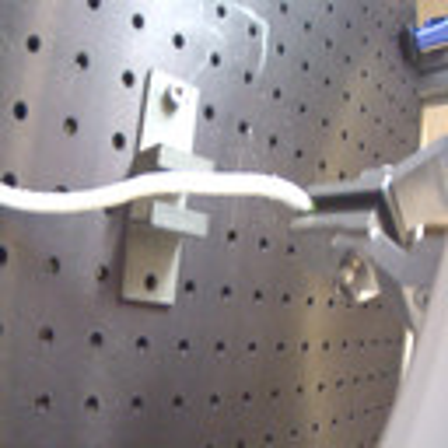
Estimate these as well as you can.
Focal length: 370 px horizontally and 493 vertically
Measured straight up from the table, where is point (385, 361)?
roughly 0.0 centimetres
